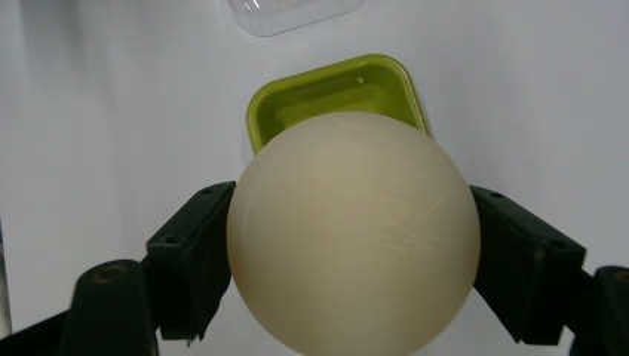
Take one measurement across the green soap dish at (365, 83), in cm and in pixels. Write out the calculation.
Physical size ~ 9.1 cm
Edges: (248, 111), (414, 92)
Apparent size = sqrt((414 - 248)**2 + (111 - 92)**2) = 167 px
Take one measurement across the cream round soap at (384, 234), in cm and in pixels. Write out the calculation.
Physical size ~ 6.3 cm
Edges: (227, 234), (478, 234)
Apparent size = 478 - 227 = 251 px
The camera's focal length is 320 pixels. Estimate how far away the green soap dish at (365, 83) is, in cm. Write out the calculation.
Distance from the camera = focal length * physical size / apparent size = 320 * 9.1 / 167 = 17.4 cm
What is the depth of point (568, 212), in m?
0.200
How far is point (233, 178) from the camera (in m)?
0.212
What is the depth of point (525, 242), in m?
0.069
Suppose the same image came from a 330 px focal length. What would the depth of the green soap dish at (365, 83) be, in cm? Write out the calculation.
Distance from the camera = focal length * physical size / apparent size = 330 * 9.1 / 167 = 18.0 cm
